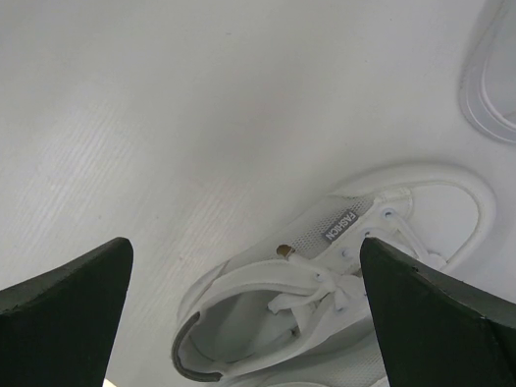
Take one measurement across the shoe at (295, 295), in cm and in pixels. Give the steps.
Real span ≈ 22.4 cm
Opposite edges: (179, 371), (478, 178)
Apparent span = √((478 - 179)² + (371 - 178)²) = 356 px
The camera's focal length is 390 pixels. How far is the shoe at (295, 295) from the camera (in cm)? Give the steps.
Distance from the camera = focal length × real span / apparent span = 390 × 22.4 / 356 = 24.5 cm
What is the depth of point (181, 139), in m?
0.317
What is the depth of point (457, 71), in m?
0.301
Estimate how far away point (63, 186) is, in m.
0.323
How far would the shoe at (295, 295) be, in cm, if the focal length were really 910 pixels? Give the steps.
Distance from the camera = focal length × real span / apparent span = 910 × 22.4 / 356 = 57.3 cm
